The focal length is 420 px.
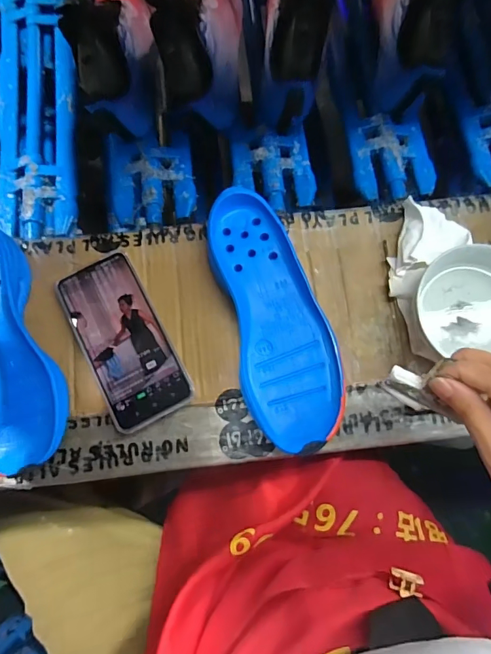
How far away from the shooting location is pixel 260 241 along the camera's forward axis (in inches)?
15.79

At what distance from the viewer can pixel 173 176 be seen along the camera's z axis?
483 mm

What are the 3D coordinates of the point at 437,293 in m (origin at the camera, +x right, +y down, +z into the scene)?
(0.174, -0.030, 0.386)

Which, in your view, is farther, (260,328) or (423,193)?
(423,193)

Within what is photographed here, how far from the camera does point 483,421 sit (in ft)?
0.894

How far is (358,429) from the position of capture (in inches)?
15.60

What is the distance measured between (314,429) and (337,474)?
10.0 cm

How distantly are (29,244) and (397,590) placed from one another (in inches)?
18.08

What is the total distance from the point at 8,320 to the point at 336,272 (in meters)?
0.315

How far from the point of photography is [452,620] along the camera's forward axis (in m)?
0.331

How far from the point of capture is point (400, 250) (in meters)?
0.403

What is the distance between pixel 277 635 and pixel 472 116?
584 mm

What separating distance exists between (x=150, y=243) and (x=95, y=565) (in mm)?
373

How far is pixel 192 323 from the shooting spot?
0.413 metres

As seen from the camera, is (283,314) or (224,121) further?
(224,121)

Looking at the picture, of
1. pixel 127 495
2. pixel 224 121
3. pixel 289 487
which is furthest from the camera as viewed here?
pixel 127 495

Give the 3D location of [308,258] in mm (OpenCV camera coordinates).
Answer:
(64, -69, 427)

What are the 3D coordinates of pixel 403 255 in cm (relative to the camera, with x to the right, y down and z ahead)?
(14.7, -6.7, 39.6)

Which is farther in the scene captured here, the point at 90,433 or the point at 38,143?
the point at 38,143

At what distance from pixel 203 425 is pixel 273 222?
0.203 m

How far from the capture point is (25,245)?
1.383 ft

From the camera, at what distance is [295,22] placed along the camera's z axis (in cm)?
42.7

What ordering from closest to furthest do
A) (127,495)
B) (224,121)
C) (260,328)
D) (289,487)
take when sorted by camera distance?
(260,328)
(289,487)
(224,121)
(127,495)
